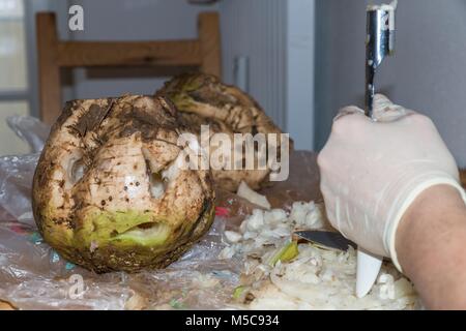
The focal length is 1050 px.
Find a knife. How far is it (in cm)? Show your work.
Position in the image: (326, 239)
Edges: (294, 233), (356, 245)
Size in pixels = sqrt((356 - 294)^2 + (245 - 233)^2) = 63 px
Actual size ≈ 5.0 cm
Depth = focal length * actual size / size in pixels = 1050 * 5.0 / 63 = 83.3 cm
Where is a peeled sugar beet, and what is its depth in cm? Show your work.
Position in the image: (119, 185)
Edges: (69, 102), (167, 264)
Size in pixels = sqrt((167 - 69)^2 + (264 - 102)^2) = 189 px
Actual size ≈ 14.4 cm
Depth = focal length * actual size / size in pixels = 1050 * 14.4 / 189 = 80.0 cm
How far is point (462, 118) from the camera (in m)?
0.980
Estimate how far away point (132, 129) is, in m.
0.801
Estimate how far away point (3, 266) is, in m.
0.823
